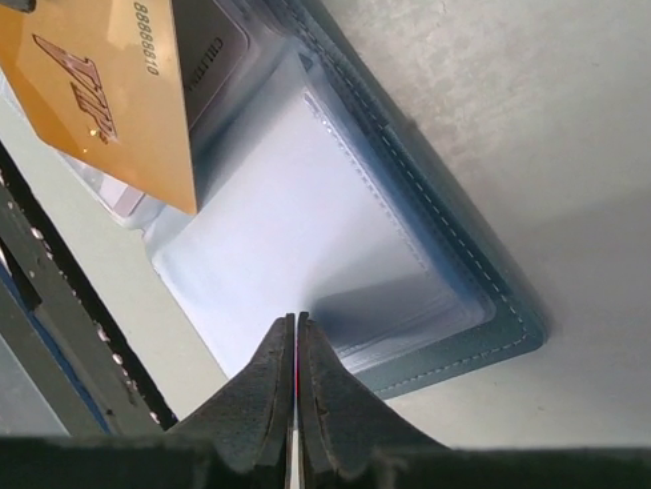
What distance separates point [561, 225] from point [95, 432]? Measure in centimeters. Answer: 29.2 centimeters
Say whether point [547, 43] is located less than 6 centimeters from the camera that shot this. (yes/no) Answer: No
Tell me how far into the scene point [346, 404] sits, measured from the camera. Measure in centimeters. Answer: 8.8 centimeters
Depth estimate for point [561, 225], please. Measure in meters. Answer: 0.114 meters
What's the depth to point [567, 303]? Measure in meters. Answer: 0.121 meters
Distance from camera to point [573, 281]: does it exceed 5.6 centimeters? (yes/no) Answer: Yes
